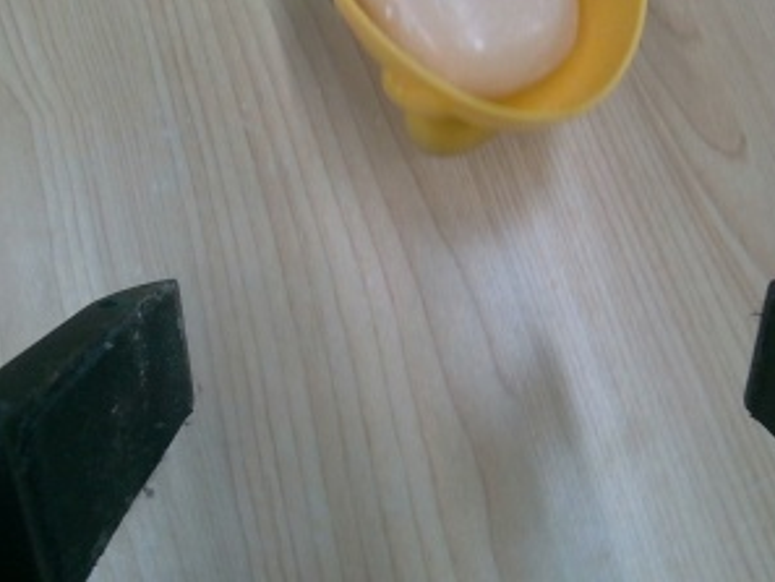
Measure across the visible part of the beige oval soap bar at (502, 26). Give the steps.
Physical span ≈ 4.8 cm
Endpoints: (382, 26), (575, 26)
Span in pixels = 575 − 382 = 193 px
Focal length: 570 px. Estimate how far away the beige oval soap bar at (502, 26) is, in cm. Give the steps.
Distance = focal length × physical span / span in pixels = 570 × 4.8 / 193 = 14.2 cm
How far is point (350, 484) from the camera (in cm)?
15.9
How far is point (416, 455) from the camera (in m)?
0.160
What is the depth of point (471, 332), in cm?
16.8
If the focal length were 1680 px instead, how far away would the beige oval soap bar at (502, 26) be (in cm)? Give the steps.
Distance = focal length × physical span / span in pixels = 1680 × 4.8 / 193 = 41.8 cm
